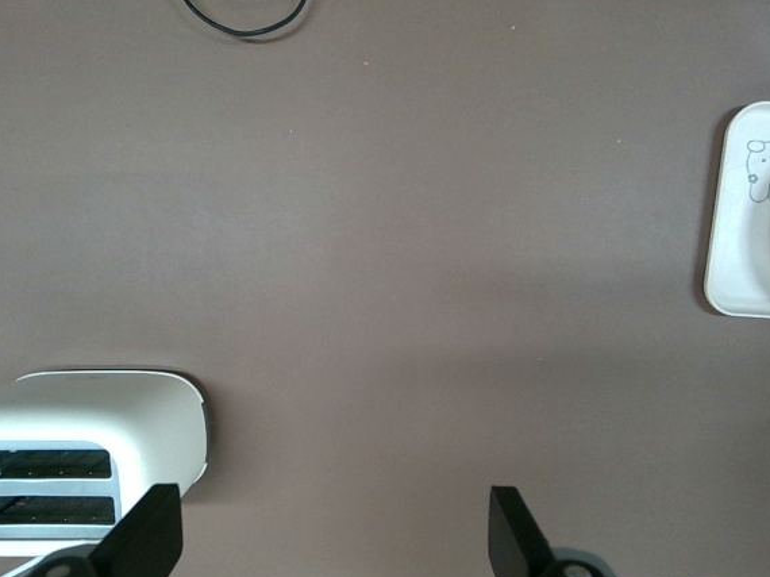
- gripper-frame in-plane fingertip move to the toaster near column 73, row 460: Left by 26.4 centimeters, down by 9.7 centimeters
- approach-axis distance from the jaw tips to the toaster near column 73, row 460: 31.2 centimeters
